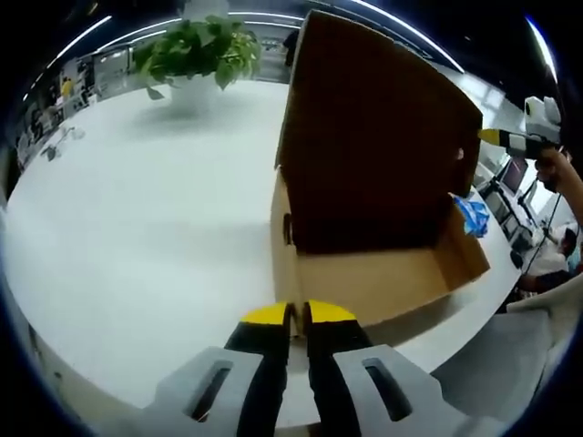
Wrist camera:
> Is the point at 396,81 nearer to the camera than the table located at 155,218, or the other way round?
point at 396,81
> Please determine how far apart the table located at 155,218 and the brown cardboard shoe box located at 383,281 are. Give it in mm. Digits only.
311
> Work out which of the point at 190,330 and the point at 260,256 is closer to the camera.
point at 190,330
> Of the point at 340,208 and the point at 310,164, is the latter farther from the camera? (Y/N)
N.
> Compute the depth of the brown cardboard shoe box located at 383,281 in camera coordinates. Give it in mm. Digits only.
214
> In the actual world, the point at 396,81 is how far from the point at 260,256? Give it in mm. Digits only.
250
